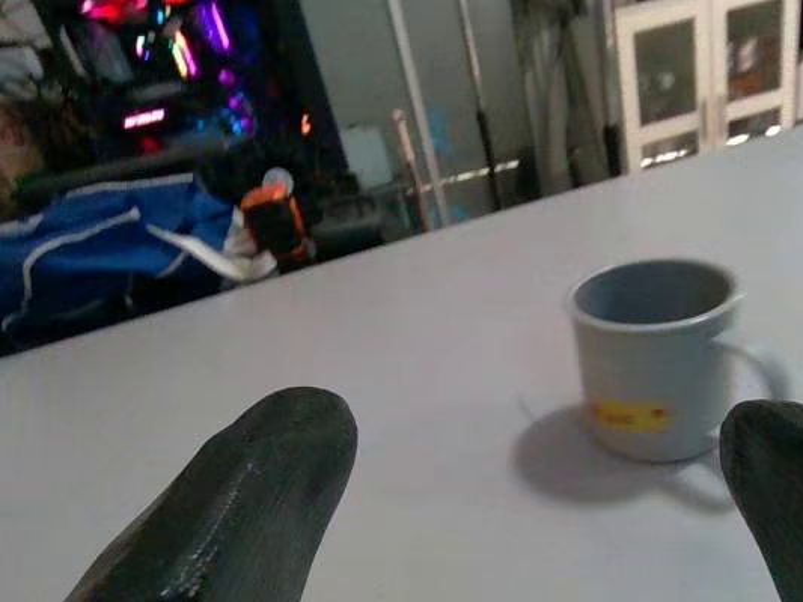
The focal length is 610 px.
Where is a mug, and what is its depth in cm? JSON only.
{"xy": [659, 357], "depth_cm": 25.6}
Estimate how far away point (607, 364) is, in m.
0.270
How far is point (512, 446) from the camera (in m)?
0.334
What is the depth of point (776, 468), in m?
0.087
